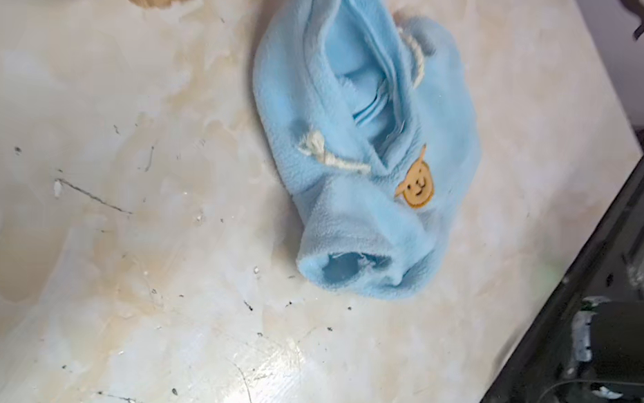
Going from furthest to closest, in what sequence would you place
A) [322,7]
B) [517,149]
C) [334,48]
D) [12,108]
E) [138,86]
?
1. [517,149]
2. [334,48]
3. [322,7]
4. [138,86]
5. [12,108]

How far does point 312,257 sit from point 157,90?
10.9 centimetres

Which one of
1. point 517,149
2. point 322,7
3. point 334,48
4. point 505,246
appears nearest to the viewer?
point 322,7

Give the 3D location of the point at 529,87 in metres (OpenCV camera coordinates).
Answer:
(0.181, -0.095, 0.426)

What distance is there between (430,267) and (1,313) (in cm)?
22.0

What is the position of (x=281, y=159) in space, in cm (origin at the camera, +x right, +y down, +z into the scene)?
(-2.3, -2.2, 24.8)

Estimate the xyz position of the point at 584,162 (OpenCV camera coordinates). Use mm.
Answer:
(243, -36, 459)

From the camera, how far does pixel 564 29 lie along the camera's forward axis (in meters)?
0.481

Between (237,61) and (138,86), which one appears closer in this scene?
(138,86)

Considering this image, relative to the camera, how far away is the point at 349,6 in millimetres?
258

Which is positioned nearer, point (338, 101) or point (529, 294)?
point (338, 101)

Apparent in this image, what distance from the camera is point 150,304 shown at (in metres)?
0.204

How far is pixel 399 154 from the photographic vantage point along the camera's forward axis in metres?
0.284

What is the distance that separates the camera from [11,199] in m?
0.177

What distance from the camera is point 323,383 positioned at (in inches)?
9.94

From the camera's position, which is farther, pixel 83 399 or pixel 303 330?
pixel 303 330

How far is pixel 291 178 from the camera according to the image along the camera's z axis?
9.82 inches

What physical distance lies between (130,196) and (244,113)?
0.252 feet

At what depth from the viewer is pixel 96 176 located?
0.198 m

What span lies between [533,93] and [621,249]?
0.518 feet

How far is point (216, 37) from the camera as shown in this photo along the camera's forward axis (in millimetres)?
246

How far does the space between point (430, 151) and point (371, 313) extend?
0.105 m

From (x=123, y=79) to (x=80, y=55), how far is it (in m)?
0.021
